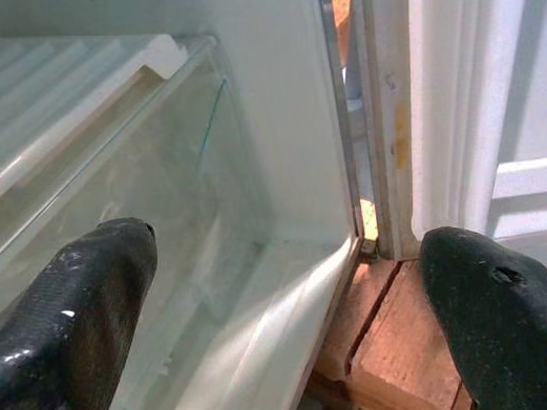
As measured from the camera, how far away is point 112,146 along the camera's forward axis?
0.800ft

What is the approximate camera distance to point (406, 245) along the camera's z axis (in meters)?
0.411

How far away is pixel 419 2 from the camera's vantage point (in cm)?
24.3

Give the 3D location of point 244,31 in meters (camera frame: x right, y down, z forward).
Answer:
(-0.021, -0.123, 0.305)

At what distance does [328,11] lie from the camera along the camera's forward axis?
28.0cm

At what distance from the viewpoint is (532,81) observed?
28.5cm

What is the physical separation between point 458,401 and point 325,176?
0.731 feet

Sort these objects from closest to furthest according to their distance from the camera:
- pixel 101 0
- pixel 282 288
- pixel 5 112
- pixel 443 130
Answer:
pixel 5 112 → pixel 443 130 → pixel 101 0 → pixel 282 288

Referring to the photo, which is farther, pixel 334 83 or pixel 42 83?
pixel 334 83

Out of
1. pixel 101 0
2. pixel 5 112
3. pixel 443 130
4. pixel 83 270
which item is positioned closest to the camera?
pixel 83 270

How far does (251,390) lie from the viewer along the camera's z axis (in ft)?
1.113

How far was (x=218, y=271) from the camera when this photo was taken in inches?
15.09

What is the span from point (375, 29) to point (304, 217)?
20.2cm

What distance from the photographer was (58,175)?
0.212 metres

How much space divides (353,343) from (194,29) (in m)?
0.306

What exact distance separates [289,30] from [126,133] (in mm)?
131

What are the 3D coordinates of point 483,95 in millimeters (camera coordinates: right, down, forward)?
(104, -54, 215)

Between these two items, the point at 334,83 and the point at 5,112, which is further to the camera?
the point at 334,83

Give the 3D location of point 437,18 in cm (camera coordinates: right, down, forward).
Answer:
(8.9, -10.2, 23.8)

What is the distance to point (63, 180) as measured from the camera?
21.5 cm

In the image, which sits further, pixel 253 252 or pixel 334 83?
pixel 253 252

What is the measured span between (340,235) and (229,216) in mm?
117
